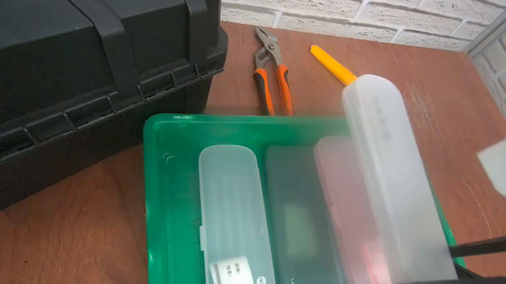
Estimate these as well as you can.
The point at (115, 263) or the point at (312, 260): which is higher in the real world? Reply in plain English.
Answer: It's the point at (312, 260).
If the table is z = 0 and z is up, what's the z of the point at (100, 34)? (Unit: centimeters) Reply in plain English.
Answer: It's 16.5 cm up.
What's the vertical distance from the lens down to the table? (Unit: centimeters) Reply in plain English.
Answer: The camera is at 32.1 cm.
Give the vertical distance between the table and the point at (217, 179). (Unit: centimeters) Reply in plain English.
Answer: Its height is 1.8 cm.
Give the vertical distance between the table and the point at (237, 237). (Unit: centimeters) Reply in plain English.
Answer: It's 1.7 cm up.
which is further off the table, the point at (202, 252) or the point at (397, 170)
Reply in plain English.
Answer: It's the point at (397, 170).
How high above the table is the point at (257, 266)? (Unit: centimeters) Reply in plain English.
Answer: It's 1.9 cm up.
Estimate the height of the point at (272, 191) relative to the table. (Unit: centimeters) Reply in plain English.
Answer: It's 2.4 cm up.
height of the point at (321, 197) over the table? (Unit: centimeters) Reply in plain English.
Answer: Its height is 2.4 cm.
